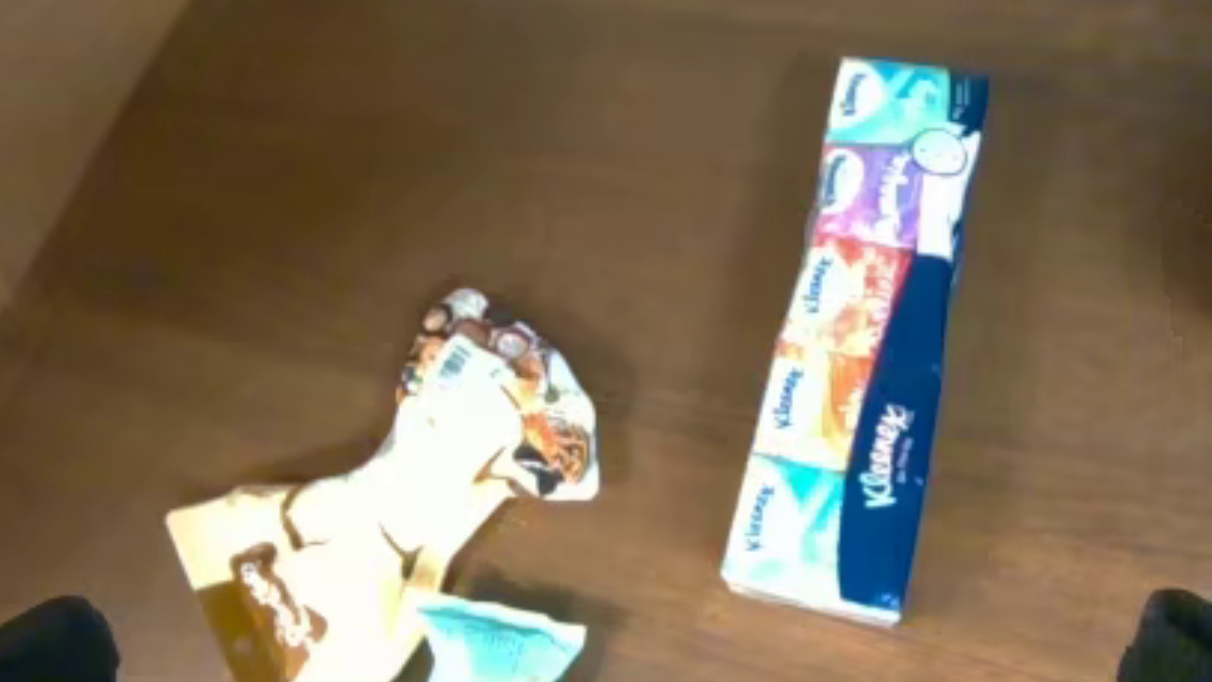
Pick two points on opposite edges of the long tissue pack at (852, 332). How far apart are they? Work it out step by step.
Real size ≈ 7.0 cm
Edge pixels: (787, 317), (943, 354)
Size in pixels = sqrt((943 - 787)^2 + (354 - 317)^2) = 160 px
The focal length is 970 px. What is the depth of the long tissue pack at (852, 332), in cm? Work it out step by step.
Depth = focal length * real size / size in pixels = 970 * 7.0 / 160 = 42.4 cm
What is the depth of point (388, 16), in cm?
66.1
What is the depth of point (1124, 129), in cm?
50.8
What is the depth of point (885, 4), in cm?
57.7
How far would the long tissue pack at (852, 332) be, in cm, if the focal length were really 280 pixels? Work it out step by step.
Depth = focal length * real size / size in pixels = 280 * 7.0 / 160 = 12.2 cm
